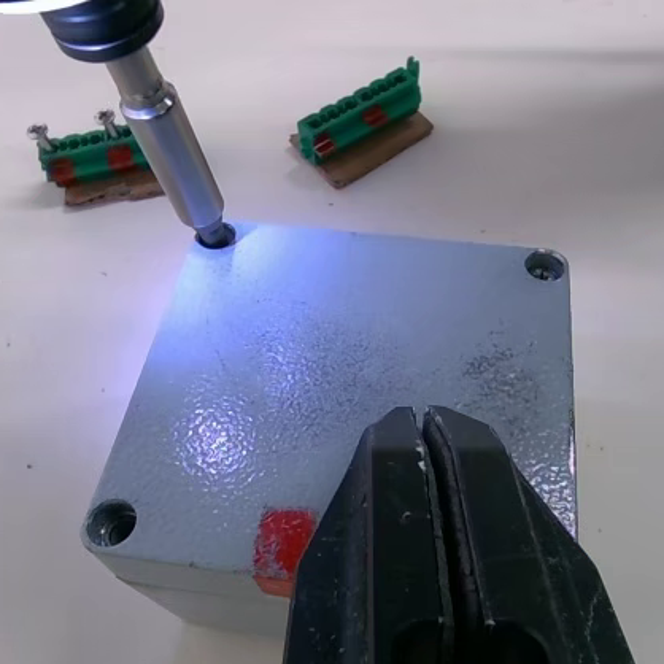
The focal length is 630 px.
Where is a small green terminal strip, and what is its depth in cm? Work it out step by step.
Pixel: (393, 96)
Endpoints: (301, 149), (418, 81)
Apparent span = √((418 − 301)² + (149 − 81)²) = 135 px
Actual span ≈ 4.4 cm
Distance from the camera = focal length × actual span ÷ apparent span = 630 × 4.4 ÷ 135 = 20.5 cm
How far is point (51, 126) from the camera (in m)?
0.229
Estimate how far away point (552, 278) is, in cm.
12.5
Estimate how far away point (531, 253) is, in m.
0.125
